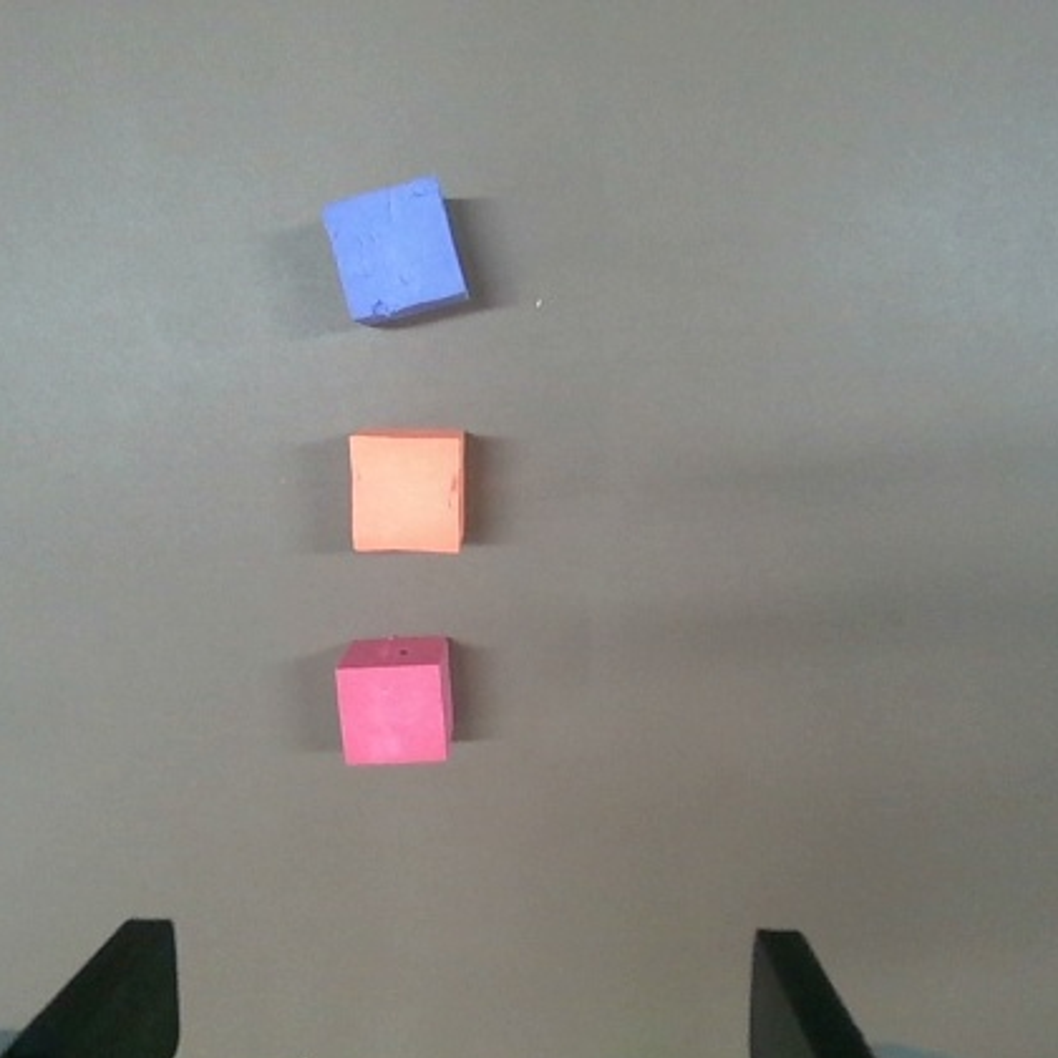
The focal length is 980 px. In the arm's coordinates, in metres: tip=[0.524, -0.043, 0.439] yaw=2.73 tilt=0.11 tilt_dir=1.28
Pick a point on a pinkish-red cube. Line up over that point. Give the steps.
Pinkish-red cube: pixel (394, 681)
Where the gripper would land: (499, 574)
Offset right in the image ≈ -0.060 m
Offset up in the image ≈ -0.051 m
Image right, in the arm's axes = (cos(yaw), sin(yaw)) = (cos(2.73), sin(2.73)) = (-0.916, 0.400)
Image up, in the arm's axes = (-sin(yaw), cos(yaw)) = (-0.400, -0.916)
Move = offset right · image right + offset up · image up = -0.060 · (-0.916, 0.400) + (-0.051) · (-0.400, -0.916) = (0.075, 0.023) m
Target = tip + move = (0.524, -0.043) + (0.075, 0.023) = (0.599, -0.020) m
Distance to move = √(0.075² + 0.023²) = 0.078 m
Lined up already (within 0.02 m)? 0.078 ≥ 0.02, so no
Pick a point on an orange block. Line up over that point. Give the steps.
Orange block: pixel (404, 467)
Where the gripper would land: (499, 574)
Offset right in the image ≈ -0.049 m
Offset up in the image ≈ 0.069 m
Image right, in the arm's axes = (cos(yaw), sin(yaw)) = (cos(2.73), sin(2.73)) = (-0.916, 0.400)
Image up, in the arm's axes = (-sin(yaw), cos(yaw)) = (-0.400, -0.916)
Move = offset right · image right + offset up · image up = -0.049 · (-0.916, 0.400) + 0.069 · (-0.400, -0.916) = (0.017, -0.083) m
Target = tip + move = (0.524, -0.043) + (0.017, -0.083) = (0.541, -0.126) m
Distance to move = √(0.017² + (-0.083)²) = 0.085 m
Lined up already (within 0.02 m)? 0.085 ≥ 0.02, so no
